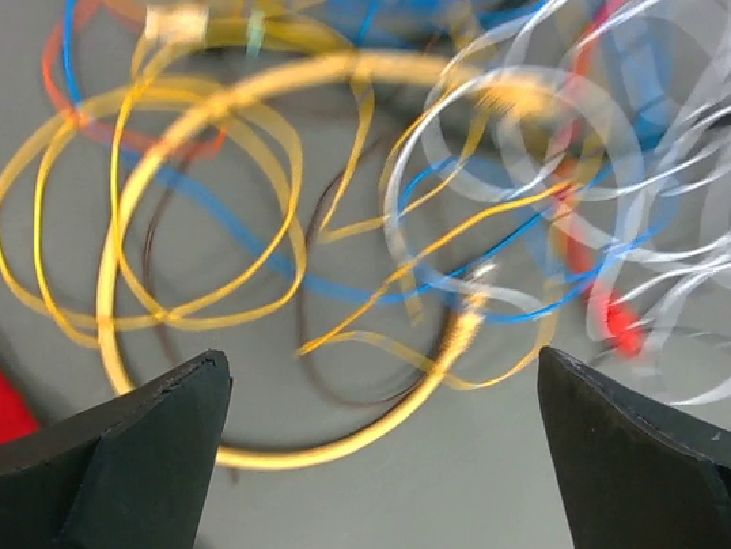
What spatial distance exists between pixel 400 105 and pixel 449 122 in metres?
0.023

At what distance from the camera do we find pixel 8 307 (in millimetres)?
208

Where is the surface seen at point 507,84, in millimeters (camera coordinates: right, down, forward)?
(62, -82, 232)

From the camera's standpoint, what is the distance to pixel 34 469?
0.069 metres

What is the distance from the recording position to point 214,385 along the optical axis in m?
0.136

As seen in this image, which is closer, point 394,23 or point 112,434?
point 112,434

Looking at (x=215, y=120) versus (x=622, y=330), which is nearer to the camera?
(x=215, y=120)

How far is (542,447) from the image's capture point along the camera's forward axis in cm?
26.1

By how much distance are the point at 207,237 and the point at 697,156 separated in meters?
0.243

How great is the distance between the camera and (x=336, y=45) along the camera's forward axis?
8.80 inches

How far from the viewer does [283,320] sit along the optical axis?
0.231 meters

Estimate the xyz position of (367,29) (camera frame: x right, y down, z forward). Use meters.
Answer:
(0.001, -0.103, 0.227)

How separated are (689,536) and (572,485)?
4.8cm

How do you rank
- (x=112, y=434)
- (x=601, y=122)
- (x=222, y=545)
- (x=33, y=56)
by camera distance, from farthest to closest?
(x=601, y=122) > (x=222, y=545) > (x=33, y=56) > (x=112, y=434)

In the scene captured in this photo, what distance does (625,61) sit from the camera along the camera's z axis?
10.06 inches

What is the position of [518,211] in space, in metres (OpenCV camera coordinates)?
(0.072, -0.030, 0.250)

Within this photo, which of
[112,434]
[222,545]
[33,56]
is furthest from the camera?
[222,545]

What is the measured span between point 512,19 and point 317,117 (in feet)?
0.328

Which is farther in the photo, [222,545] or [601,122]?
[601,122]

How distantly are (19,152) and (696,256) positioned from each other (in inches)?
12.35

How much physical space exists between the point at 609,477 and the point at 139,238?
0.623ft

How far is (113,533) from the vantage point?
0.086 m

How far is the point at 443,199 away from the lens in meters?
0.242
